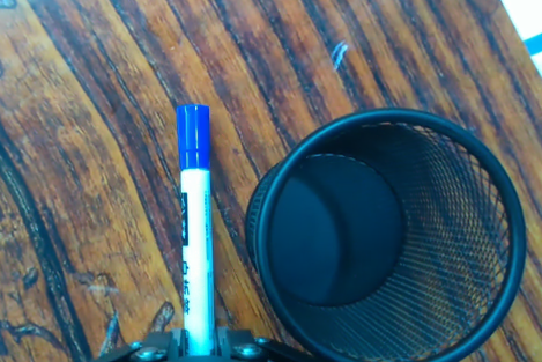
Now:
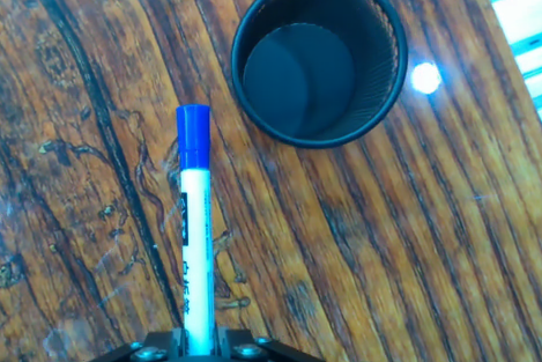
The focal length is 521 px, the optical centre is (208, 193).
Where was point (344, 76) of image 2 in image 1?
[388, 224]
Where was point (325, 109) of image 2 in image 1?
[364, 267]
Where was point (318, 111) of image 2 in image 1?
[355, 270]
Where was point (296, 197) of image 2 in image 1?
out of view
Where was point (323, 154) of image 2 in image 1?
hidden
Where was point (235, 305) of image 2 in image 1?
out of view
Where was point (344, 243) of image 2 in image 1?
out of view
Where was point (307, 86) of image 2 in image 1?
[339, 236]
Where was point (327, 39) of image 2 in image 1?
[362, 175]
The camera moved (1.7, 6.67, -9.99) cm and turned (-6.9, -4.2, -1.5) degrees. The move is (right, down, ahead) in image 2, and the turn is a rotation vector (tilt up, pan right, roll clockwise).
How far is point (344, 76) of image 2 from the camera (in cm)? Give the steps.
Same point in image 1: (388, 224)
Lens distortion: small
Without the rotation = (388, 224) rotated by (6.9, 4.2, 1.5) degrees = (432, 166)
Shift in y = 166 − 76 = 90 px
Pixels from centre = 166 − 193 = -27 px
Depth = (focal length × move down − pixels from centre × move ahead) / shift = (521 × 6.67 − (-27) × (-9.99)) / 90 = (3475.07 − 269.73) / 90 = 3205.34 / 90 = 35.6 cm
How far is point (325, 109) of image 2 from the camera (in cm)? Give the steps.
Same point in image 1: (364, 267)
Lens distortion: small
Without the rotation = (364, 267) rotated by (6.9, 4.2, 1.5) degrees = (404, 209)
Shift in y = 209 − 109 = 100 px
Pixels from centre = 209 − 193 = 16 px
Depth = (focal length × move down − pixels from centre × move ahead) / shift = (521 × 6.67 − 16 × (-9.99)) / 100 = (3475.07 − (-159.84)) / 100 = 3634.91 / 100 = 36.3 cm
